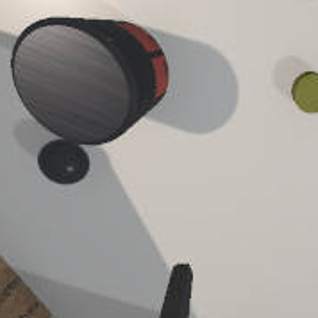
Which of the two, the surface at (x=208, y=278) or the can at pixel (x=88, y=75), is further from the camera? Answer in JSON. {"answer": "surface at (x=208, y=278)"}
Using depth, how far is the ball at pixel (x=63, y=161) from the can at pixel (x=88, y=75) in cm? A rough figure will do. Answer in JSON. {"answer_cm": 13}
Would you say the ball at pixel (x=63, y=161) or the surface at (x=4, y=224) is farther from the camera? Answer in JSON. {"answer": "surface at (x=4, y=224)"}
